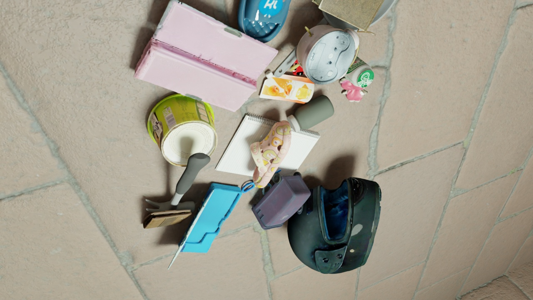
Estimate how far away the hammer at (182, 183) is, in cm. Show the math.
Opposite edges: (148, 212), (208, 155)
True span across the view ~ 18.6 cm
Apparent span = sqrt((208 - 148)**2 + (212 - 155)**2) = 83 px
Focal length ~ 380 px
Distance from the camera = focal length * true span / apparent span = 380 * 18.6 / 83 = 85.2 cm
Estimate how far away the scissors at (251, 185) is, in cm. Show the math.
Opposite edges: (240, 188), (278, 173)
True span across the view ~ 11.3 cm
Apparent span = sqrt((278 - 240)**2 + (188 - 173)**2) = 41 px
Distance from the camera = focal length * true span / apparent span = 380 * 11.3 / 41 = 104.7 cm
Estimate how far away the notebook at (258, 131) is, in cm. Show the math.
Opposite edges: (215, 170), (319, 135)
True span across the view ~ 28.9 cm
Apparent span = sqrt((319 - 215)**2 + (170 - 135)**2) = 110 px
Distance from the camera = focal length * true span / apparent span = 380 * 28.9 / 110 = 99.8 cm
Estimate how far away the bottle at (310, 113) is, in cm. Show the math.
Opposite edges: (290, 125), (331, 102)
True span across the view ~ 11.6 cm
Apparent span = sqrt((331 - 290)**2 + (125 - 102)**2) = 47 px
Distance from the camera = focal length * true span / apparent span = 380 * 11.6 / 47 = 93.8 cm
